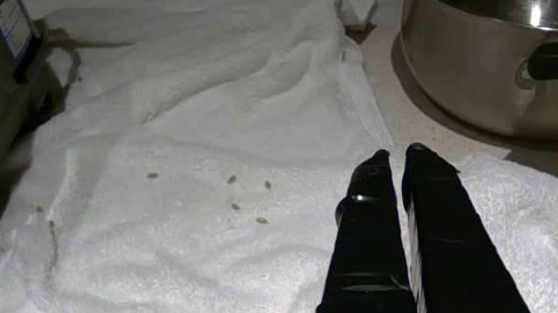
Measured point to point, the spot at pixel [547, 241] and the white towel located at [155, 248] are 24.9 centimeters apart.
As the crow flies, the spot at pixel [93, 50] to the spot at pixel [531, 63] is 41.1 centimeters.
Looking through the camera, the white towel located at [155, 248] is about 40.8 centimeters away.
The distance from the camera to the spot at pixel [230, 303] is 36.5 centimeters.
